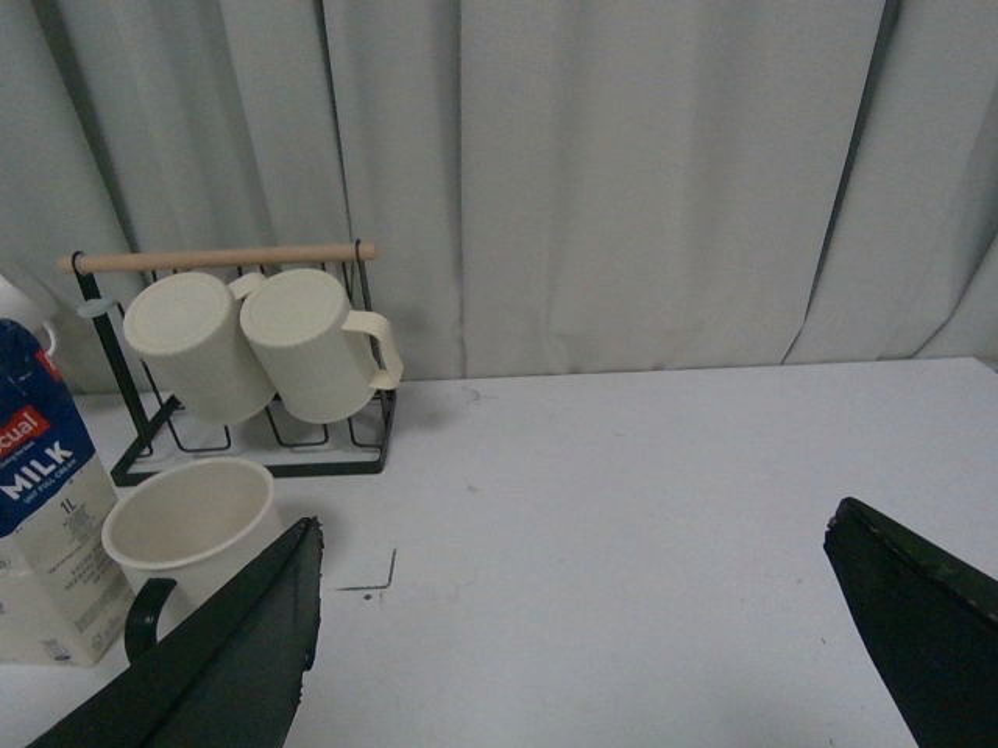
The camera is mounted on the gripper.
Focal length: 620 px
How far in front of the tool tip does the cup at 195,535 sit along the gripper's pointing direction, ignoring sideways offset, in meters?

That'd be 0.232 m.

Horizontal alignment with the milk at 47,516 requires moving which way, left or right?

My answer: left.

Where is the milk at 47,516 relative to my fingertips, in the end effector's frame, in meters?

Move 0.255 m left, 0.162 m down and 0.177 m forward.

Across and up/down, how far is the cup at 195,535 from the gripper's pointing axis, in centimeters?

In the tool frame, pointing the fingers straight at the cup at 195,535 calls for a shift of 21.4 cm left and 22.9 cm down.

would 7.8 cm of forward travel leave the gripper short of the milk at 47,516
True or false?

true

